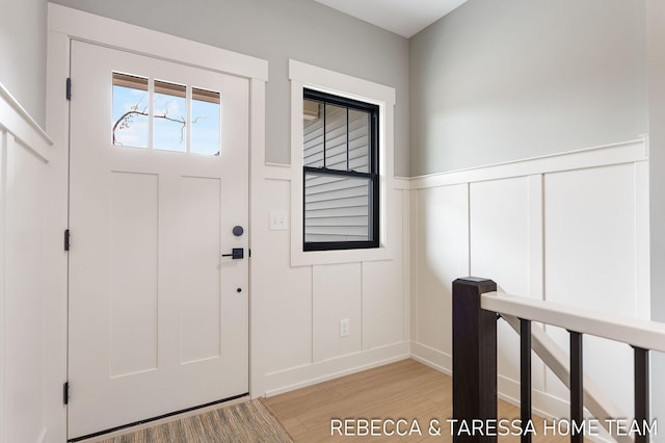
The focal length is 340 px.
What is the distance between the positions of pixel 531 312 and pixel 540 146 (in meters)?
1.72

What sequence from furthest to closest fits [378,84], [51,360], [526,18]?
[378,84], [526,18], [51,360]

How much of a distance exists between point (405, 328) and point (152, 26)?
2961mm

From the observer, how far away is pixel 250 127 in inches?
91.6

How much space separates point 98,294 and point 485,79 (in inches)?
115

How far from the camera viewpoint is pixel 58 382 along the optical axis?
69.1 inches

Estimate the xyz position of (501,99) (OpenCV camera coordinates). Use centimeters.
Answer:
(121, -87, 240)

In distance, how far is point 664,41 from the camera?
154cm

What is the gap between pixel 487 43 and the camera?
249 cm

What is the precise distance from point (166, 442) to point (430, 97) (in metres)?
3.09

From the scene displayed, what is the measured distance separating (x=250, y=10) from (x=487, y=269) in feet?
8.24

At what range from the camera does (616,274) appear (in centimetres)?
182

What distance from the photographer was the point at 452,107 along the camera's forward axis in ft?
9.02

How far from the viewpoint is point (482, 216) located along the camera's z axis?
2.51 m

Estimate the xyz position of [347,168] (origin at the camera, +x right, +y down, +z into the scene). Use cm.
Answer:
(13, -46, 296)

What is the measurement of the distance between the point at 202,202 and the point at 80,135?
72 centimetres

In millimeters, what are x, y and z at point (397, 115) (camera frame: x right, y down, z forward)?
(591, -960, 3061)

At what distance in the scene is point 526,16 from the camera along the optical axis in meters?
2.25

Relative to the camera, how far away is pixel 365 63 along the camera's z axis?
2857 mm

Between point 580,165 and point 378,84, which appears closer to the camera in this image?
point 580,165

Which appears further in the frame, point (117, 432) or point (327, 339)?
point (327, 339)

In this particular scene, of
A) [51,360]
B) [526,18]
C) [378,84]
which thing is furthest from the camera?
[378,84]
